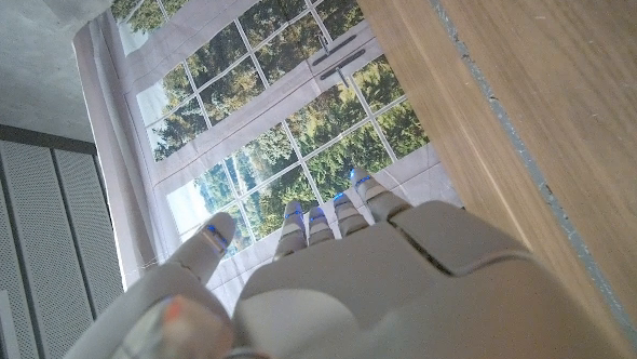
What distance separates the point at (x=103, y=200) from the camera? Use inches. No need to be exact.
approximately 52 in
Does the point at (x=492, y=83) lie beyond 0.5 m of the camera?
nope
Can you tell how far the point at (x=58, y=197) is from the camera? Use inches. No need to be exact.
approximately 46 in
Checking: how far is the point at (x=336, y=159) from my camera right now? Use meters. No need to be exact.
approximately 0.59 m
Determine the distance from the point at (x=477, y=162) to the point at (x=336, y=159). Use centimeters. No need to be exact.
approximately 29 cm
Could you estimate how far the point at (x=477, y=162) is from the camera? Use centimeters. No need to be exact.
approximately 39 cm
